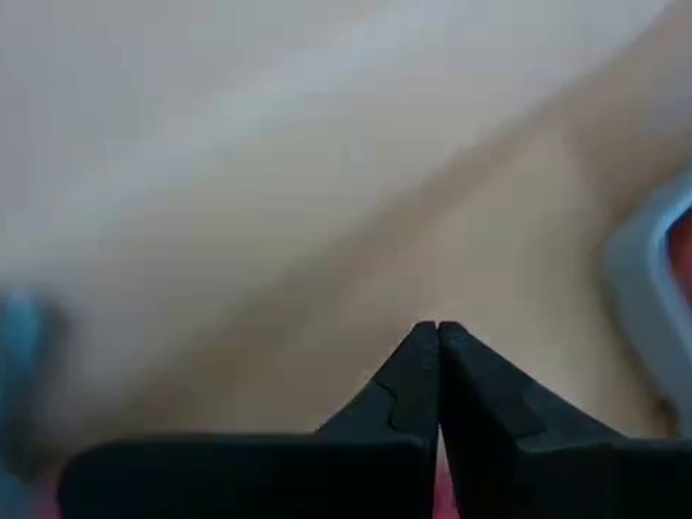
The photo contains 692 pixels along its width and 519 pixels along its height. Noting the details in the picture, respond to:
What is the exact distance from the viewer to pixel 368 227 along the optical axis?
0.366 feet

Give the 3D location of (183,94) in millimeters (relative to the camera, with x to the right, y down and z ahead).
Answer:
(-34, -35, 101)

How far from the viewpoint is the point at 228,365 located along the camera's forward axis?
9.9 centimetres

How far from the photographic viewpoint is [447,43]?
12.3 cm

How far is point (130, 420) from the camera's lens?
93 millimetres

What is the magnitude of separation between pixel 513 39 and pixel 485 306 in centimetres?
7.7

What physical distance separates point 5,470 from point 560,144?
14.9 cm

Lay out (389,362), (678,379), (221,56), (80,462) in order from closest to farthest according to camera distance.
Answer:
(80,462) → (389,362) → (221,56) → (678,379)

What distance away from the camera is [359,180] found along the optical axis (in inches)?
4.40

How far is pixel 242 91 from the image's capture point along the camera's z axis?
105mm

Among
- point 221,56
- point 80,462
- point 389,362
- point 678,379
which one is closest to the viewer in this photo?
point 80,462

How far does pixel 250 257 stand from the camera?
102mm

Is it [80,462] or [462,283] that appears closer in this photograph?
[80,462]

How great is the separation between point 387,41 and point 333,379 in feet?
0.28

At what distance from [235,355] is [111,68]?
63 mm

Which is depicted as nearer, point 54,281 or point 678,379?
point 54,281

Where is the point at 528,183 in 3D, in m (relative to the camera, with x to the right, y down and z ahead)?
(0.051, -0.021, 0.128)

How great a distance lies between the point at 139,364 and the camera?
9.4 centimetres

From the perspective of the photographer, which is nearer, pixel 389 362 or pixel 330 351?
pixel 389 362

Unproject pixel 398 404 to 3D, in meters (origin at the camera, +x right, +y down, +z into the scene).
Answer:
(0.007, 0.020, 0.065)

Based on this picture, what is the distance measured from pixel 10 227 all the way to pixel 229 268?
39 mm

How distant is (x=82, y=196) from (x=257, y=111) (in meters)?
0.04

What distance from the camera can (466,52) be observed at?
0.409ft
